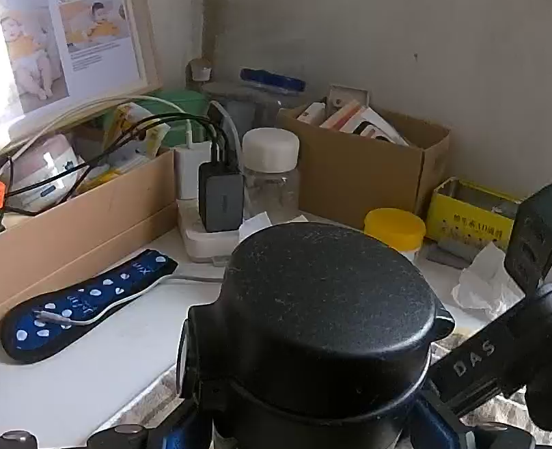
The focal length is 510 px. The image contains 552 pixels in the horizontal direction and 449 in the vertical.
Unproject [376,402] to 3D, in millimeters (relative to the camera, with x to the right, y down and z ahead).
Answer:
(21, 37, 101)

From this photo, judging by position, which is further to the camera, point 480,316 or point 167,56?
point 167,56

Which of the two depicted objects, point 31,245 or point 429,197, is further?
point 429,197

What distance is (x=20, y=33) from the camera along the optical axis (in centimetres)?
47.7

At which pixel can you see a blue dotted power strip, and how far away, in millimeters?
(91, 303), 437 millimeters

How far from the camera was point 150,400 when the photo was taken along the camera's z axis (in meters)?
0.352

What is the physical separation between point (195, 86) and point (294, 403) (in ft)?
2.431

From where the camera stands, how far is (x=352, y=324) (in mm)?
106

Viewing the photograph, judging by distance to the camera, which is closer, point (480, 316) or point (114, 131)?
point (480, 316)

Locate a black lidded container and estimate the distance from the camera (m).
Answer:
(317, 317), 0.107 m

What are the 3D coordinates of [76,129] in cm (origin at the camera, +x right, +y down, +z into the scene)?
(-25.6, -12.6, 61.6)

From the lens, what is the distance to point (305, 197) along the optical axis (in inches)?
24.58

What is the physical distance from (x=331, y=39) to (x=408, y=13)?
4.58 inches

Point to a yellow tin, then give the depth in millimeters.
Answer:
(474, 221), 543 millimeters

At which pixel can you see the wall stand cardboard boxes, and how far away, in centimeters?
(78, 242), 45.5 centimeters

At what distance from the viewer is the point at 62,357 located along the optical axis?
0.388 metres

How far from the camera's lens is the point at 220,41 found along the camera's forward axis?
76.8 centimetres

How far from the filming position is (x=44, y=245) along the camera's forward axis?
41.9cm

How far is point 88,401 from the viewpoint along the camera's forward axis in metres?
0.348

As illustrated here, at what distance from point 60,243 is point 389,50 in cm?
46.3

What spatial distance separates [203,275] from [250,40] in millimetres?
406
